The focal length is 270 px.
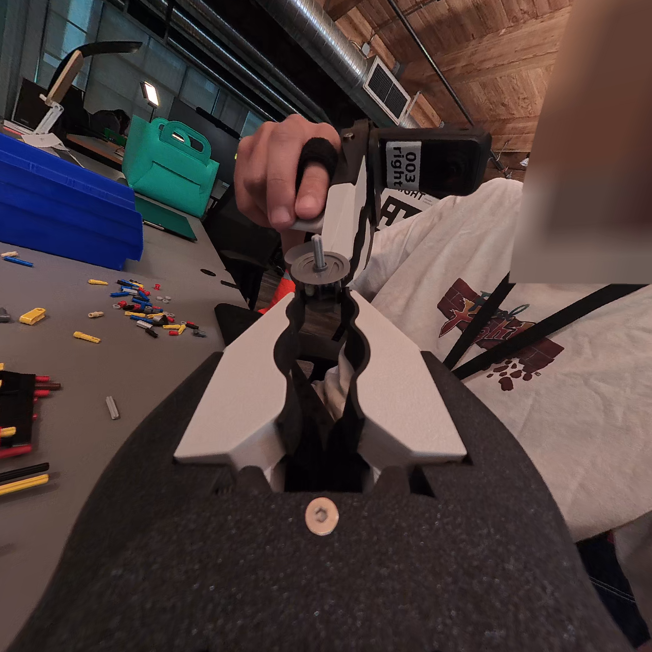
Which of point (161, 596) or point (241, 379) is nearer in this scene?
point (161, 596)

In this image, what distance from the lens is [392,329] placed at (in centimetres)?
10.8

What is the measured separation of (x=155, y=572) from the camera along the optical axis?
43mm

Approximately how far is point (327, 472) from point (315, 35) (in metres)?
4.138

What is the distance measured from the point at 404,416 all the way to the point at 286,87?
5.923 m

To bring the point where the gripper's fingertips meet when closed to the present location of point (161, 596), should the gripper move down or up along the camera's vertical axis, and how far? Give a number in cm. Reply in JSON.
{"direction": "down", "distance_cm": 5.5}

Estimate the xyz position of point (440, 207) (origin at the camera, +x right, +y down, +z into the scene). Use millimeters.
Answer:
(179, -186, 429)

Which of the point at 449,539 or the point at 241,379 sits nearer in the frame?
the point at 449,539

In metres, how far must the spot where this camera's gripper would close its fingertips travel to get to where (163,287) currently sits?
0.412

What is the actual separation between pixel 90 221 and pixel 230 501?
487 millimetres

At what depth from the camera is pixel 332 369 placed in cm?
48.4

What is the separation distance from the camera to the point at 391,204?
31.23 inches

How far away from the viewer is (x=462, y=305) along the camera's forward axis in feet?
1.140

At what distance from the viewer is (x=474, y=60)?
292.8 cm

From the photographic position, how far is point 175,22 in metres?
4.348

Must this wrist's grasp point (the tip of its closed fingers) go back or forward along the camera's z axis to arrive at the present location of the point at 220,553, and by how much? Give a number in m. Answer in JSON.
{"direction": "back", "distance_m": 0.108}

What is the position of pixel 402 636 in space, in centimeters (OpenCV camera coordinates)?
(1.0, 4.3, 3.8)

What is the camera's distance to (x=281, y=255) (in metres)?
4.407

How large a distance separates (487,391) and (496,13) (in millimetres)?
4005

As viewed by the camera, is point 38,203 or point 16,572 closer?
point 16,572

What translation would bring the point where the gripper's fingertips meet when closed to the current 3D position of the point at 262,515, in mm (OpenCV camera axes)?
(-12, 49, -103)

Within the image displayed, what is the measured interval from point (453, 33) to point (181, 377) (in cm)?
443.3

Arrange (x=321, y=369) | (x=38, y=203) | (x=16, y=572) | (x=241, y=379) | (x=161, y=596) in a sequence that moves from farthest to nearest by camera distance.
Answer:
(x=321, y=369)
(x=38, y=203)
(x=16, y=572)
(x=241, y=379)
(x=161, y=596)

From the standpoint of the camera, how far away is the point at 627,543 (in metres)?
0.242

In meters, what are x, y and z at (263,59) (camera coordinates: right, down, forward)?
(-0.944, -4.032, 4.145)

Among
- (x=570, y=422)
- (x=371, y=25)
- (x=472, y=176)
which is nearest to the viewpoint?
(x=472, y=176)

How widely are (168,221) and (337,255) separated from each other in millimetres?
950
